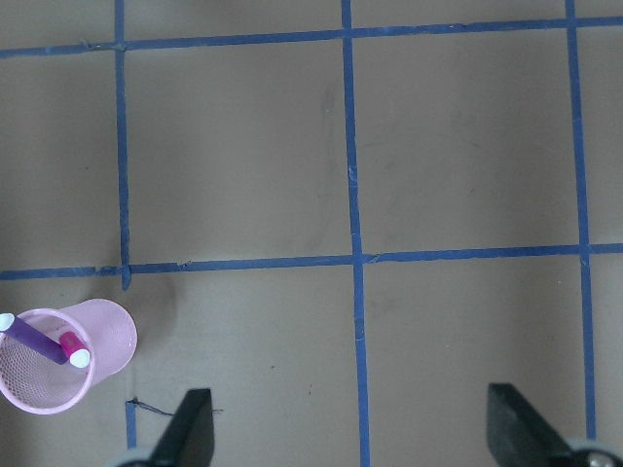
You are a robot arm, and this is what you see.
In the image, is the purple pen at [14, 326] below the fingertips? no
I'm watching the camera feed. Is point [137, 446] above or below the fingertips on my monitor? below
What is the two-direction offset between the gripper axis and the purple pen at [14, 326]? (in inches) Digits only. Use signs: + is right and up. (-9.6, -1.4)
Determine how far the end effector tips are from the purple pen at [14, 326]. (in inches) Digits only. 12.1
